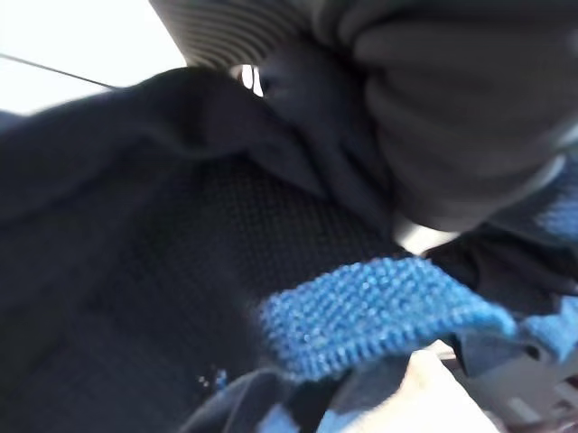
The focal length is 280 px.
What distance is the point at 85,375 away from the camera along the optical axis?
0.078 meters

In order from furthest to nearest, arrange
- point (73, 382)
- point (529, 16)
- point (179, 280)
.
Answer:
point (73, 382) > point (179, 280) > point (529, 16)

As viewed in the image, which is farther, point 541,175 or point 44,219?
point 541,175

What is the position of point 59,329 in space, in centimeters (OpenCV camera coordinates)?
(-5.1, 2.1, 6.1)

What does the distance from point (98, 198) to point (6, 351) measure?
0.044 meters

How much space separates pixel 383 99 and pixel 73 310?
7.6 cm

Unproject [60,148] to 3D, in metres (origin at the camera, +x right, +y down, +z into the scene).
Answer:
(-0.059, -0.021, 0.071)

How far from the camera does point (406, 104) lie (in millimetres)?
67

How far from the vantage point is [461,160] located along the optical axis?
6.9 centimetres

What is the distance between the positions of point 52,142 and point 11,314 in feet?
0.136

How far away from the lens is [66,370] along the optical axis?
0.085 meters

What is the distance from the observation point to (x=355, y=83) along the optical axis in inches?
3.05

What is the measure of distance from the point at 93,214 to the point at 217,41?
6.2 centimetres

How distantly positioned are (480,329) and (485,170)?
0.038 meters

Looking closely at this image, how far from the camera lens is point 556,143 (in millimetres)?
60

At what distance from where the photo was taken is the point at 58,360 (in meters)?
0.085

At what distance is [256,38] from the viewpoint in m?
0.084

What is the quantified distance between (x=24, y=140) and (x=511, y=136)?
0.369ft

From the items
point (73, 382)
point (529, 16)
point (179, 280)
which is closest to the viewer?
point (529, 16)

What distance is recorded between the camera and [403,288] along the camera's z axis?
0.062 meters

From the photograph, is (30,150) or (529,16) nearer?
(529,16)

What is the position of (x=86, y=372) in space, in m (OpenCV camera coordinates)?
(-0.054, 0.036, 0.073)

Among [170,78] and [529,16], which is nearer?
[529,16]
